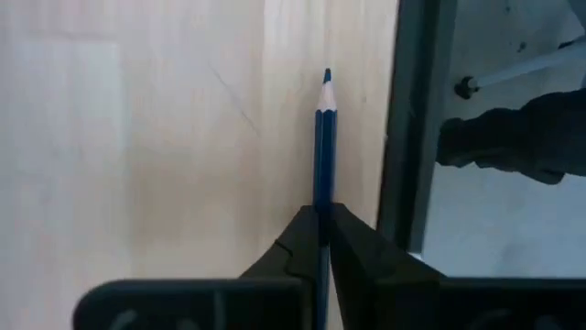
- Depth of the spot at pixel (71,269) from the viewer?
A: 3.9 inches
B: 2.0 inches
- A: 3.9 inches
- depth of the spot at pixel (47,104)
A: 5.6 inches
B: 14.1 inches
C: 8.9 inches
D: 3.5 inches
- D: 3.5 inches
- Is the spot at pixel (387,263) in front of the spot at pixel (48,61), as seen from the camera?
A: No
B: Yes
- B: Yes
